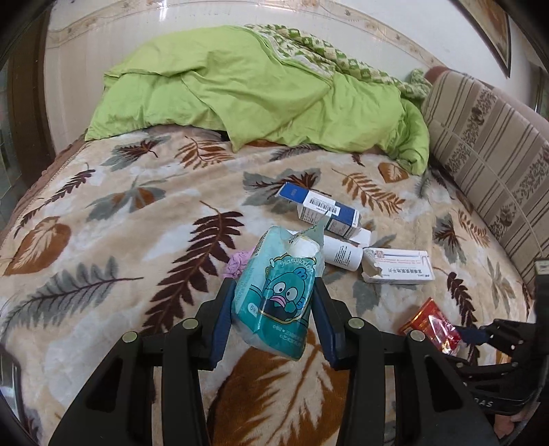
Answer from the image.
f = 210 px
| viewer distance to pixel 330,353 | 7 cm |
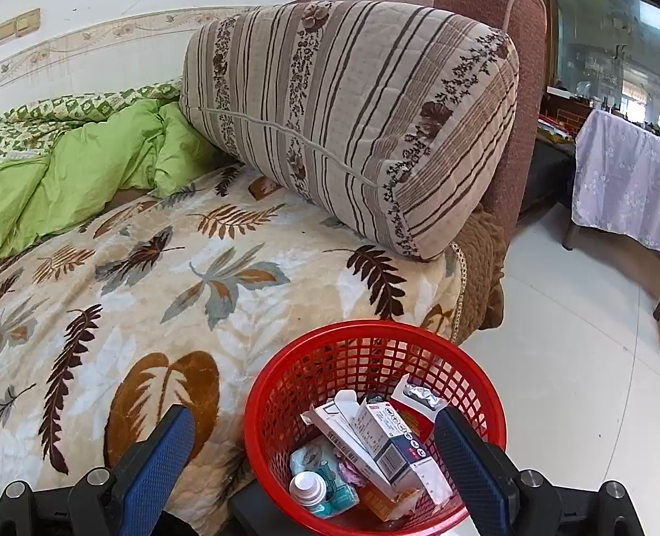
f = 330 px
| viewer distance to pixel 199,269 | 43 cm |
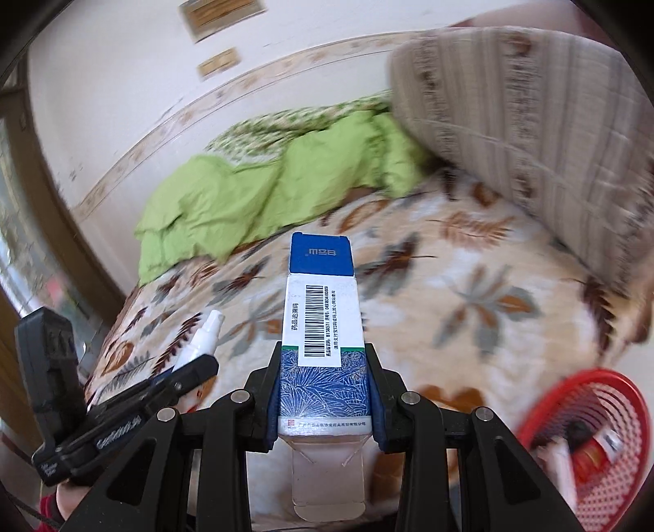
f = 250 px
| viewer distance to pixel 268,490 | 20 cm |
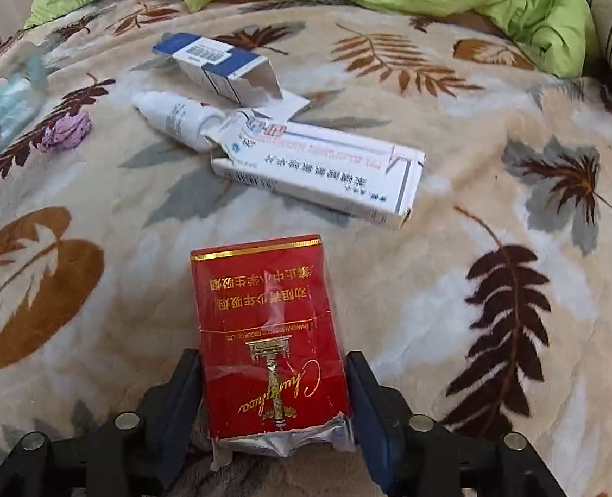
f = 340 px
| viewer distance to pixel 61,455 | 5 cm |
